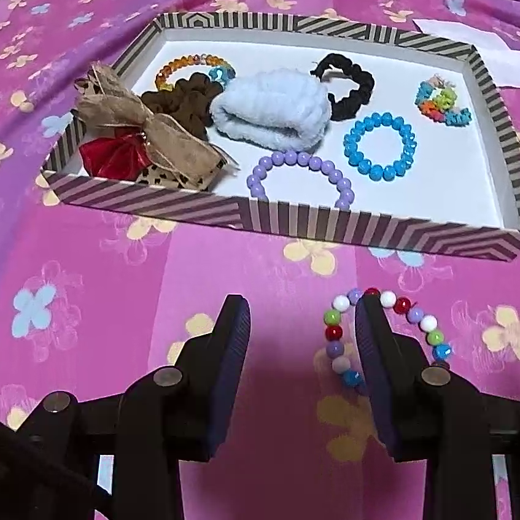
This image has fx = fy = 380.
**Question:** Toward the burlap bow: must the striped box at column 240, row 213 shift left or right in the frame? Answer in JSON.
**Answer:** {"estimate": "left"}

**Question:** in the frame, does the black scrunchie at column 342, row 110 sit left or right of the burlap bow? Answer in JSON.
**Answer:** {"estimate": "right"}

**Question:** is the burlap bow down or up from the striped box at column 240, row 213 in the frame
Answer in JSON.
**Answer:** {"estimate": "up"}

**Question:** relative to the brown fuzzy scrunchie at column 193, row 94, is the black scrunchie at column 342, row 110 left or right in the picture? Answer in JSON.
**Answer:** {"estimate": "right"}

